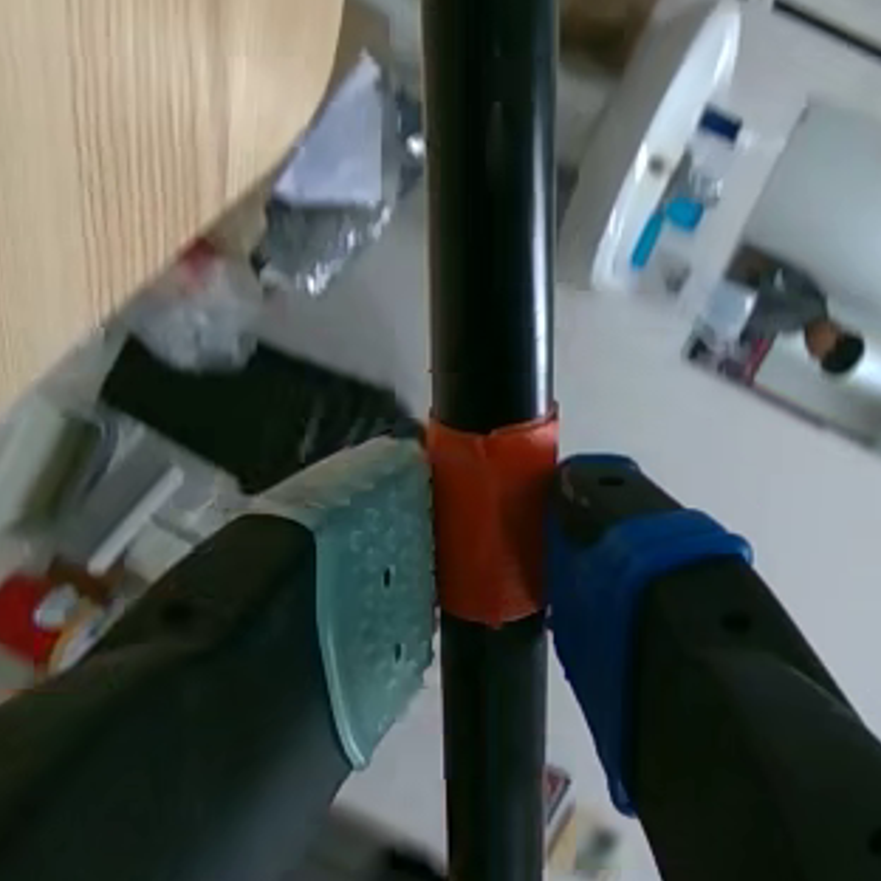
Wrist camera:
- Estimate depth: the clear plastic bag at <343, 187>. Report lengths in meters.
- About 1.871 metres
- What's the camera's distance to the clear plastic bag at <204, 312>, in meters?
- About 1.823 metres
